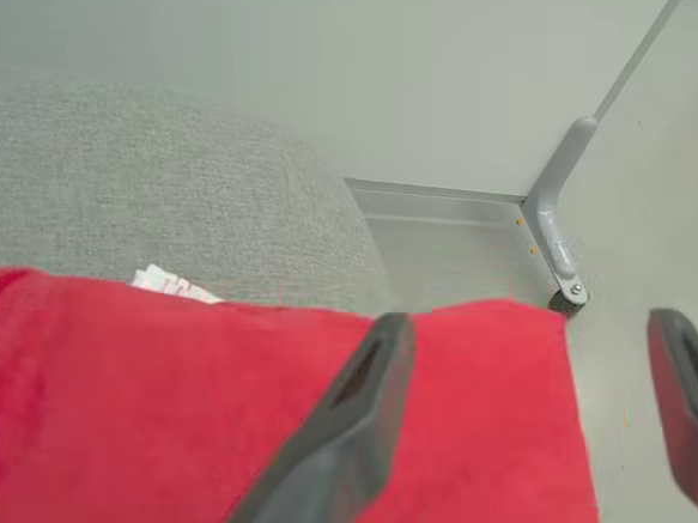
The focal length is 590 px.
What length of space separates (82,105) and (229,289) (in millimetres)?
136

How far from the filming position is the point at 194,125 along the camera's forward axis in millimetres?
357

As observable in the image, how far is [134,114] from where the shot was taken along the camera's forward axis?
0.348 m

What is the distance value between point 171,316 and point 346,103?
0.614 m

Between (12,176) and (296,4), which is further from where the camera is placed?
(296,4)

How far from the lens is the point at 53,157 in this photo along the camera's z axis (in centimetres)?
30.4

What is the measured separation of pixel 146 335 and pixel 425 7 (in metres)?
0.600

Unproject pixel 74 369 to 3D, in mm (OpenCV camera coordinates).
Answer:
(-68, 28, 172)

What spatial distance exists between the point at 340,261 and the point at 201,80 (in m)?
0.457

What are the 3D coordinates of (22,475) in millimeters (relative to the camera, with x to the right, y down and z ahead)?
(-74, 50, 157)

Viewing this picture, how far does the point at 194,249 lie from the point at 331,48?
474mm

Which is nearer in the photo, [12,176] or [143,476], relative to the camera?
[143,476]

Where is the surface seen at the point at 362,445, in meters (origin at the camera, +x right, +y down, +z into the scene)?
(0.002, 0.025, 0.082)

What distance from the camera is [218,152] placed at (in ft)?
1.134

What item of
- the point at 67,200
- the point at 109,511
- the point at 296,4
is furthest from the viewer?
the point at 296,4

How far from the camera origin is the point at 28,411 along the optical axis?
164 mm

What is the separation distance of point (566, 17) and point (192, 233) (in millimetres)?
616

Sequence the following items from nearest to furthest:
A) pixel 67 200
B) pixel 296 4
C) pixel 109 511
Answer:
pixel 109 511 < pixel 67 200 < pixel 296 4

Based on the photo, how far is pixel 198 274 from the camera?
278 millimetres

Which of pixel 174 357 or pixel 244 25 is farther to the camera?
pixel 244 25

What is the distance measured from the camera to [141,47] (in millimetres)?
664

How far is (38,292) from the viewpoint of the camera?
0.178 metres

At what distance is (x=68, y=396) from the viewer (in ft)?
0.551
